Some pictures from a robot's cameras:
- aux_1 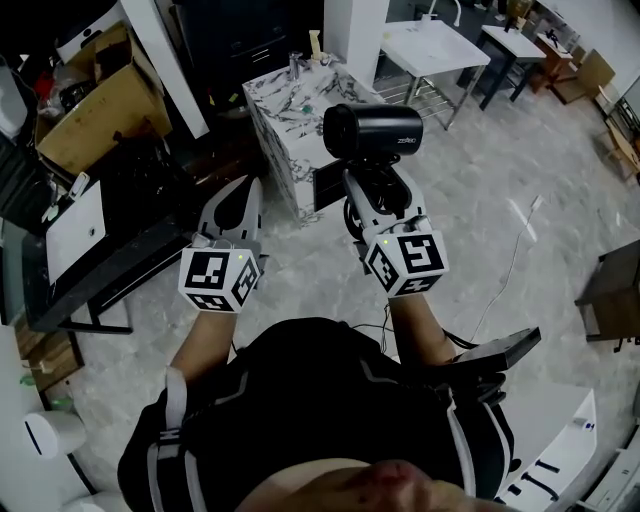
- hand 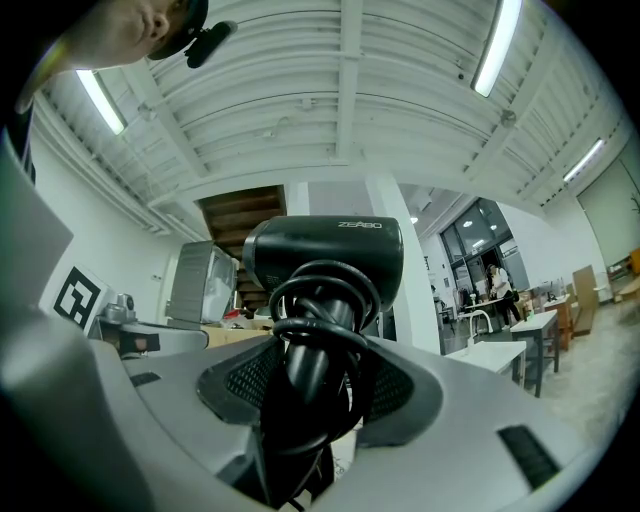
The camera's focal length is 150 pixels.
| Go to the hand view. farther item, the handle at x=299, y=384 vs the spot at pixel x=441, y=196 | The spot at pixel x=441, y=196 |
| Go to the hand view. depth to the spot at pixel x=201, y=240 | 2.31 m |
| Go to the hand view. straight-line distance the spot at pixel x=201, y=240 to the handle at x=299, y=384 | 3.12 m |
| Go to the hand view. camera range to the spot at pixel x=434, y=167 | 1.40 m |
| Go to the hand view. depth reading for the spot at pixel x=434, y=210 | 5.31 m |
